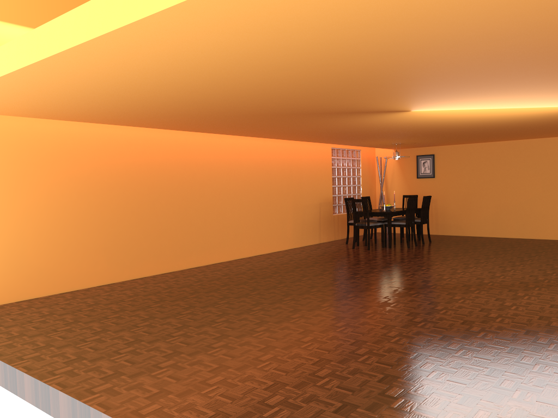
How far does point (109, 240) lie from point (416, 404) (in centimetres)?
407

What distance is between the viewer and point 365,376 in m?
2.60

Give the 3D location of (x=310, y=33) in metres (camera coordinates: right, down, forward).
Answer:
(0.14, -0.78, 2.15)

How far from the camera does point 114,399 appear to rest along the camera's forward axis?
2.41m

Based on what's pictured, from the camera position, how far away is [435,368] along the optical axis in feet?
8.82

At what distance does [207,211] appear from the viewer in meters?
6.52

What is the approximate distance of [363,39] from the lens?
2268 mm

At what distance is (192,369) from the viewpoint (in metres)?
2.78

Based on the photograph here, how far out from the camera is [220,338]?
332 centimetres

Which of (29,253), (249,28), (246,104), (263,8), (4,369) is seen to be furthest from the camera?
(29,253)

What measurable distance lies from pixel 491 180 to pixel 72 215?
7024 millimetres

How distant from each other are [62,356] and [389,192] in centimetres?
793

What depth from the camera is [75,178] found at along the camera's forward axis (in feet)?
16.7

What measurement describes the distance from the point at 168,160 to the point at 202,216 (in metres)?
0.91

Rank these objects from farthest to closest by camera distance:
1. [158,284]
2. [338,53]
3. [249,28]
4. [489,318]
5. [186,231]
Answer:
[186,231], [158,284], [489,318], [338,53], [249,28]

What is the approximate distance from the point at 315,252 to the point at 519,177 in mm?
3941

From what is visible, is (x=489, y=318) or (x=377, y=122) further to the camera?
(x=377, y=122)

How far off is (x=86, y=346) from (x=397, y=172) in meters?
7.76

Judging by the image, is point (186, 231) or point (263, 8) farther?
point (186, 231)

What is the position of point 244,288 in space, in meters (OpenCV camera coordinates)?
(-0.35, 0.82, 4.94)

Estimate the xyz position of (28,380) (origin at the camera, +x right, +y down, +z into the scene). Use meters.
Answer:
(-1.44, 0.99, 2.77)

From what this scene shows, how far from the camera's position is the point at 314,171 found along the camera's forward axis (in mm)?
8443

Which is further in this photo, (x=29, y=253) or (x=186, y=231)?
(x=186, y=231)
